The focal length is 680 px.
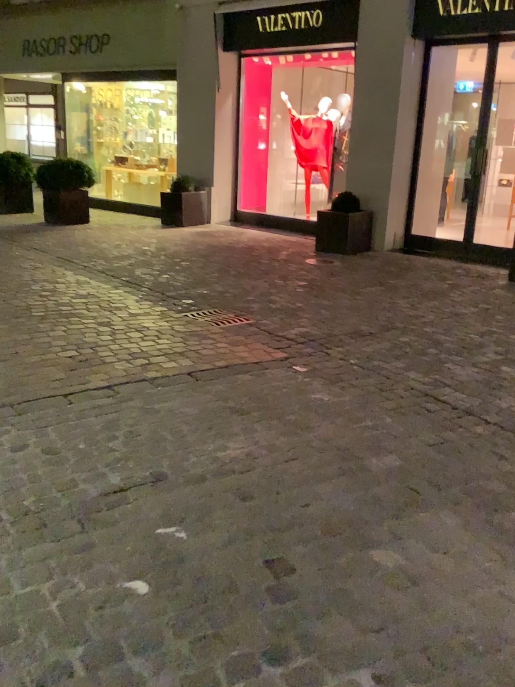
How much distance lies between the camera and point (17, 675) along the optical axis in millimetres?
1629

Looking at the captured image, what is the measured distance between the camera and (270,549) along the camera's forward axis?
2.16 meters

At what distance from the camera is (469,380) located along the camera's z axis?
12.9ft

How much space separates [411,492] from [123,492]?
1075 mm

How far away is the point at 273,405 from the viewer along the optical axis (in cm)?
337

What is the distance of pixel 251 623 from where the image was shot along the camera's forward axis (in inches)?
71.9

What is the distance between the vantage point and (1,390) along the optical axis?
3.45 meters

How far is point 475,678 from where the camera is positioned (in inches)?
65.7

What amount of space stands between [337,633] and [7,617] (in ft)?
2.87

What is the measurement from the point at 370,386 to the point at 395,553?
1.63 meters

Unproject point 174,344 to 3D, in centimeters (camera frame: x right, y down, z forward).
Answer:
(-52, 1, 430)

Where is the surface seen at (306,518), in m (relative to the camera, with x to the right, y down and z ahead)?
(0.17, 0.60, 2.36)

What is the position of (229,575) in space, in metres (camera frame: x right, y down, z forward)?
(-0.08, 0.69, 2.02)

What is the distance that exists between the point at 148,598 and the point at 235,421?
1.30 metres

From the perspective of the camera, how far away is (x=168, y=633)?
178 cm

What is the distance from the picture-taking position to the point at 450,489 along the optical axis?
104 inches

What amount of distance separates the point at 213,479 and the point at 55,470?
2.00 feet

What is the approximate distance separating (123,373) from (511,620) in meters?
2.42
